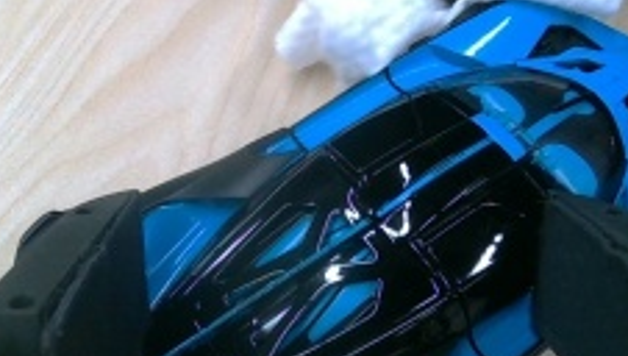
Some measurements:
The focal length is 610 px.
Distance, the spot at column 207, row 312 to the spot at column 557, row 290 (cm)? Around 5.0 centimetres.
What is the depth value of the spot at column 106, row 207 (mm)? Around 86 millimetres.
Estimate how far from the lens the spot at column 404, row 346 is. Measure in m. Around 0.085 metres.
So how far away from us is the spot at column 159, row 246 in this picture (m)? Around 0.093 metres.
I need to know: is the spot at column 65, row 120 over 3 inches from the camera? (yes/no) Yes.
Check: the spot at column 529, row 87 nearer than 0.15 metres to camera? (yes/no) Yes.
